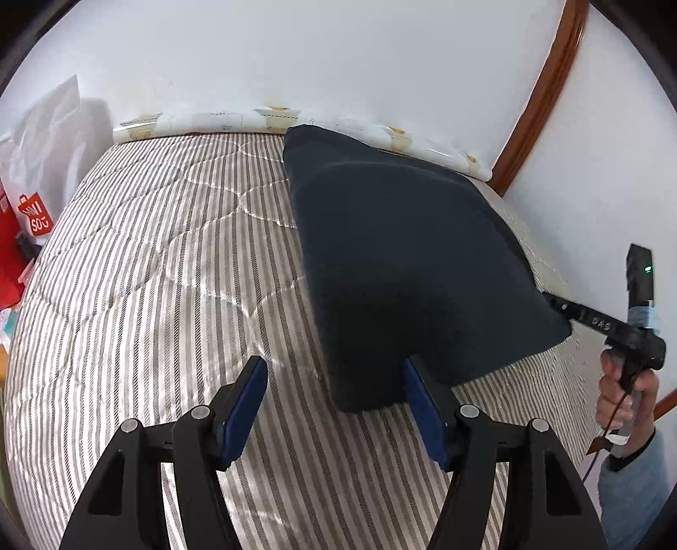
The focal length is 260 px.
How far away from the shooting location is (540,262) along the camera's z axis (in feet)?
1.38

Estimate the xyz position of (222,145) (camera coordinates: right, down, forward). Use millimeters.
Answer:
(-172, -228, 327)

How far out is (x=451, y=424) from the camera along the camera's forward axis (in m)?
0.07

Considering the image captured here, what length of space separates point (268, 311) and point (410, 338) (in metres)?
0.10

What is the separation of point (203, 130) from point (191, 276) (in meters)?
0.31

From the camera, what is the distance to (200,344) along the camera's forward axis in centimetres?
15.5

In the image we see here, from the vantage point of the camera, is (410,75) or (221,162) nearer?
(221,162)

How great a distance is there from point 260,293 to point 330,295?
0.06m

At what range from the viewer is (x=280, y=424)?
0.452 feet

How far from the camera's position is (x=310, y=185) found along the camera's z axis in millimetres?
225

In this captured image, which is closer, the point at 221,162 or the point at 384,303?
the point at 384,303

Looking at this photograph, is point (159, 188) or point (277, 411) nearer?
point (277, 411)

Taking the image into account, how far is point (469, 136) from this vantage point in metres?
0.53

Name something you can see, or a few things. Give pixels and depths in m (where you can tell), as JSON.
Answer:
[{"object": "grey sleeve", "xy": [634, 490]}, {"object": "white bag", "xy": [46, 140]}, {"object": "dark folded garment", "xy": [406, 270]}, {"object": "red bag", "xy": [8, 257]}, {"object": "striped quilted bed", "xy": [160, 270], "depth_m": 0.178}, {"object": "patterned roll", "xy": [271, 120], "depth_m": 0.357}]

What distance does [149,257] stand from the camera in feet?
0.60

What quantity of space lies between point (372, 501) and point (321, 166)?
0.962 feet

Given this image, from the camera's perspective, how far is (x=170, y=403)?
0.12 metres

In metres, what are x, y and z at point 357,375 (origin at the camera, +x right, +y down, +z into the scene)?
(0.013, 0.045, 0.136)
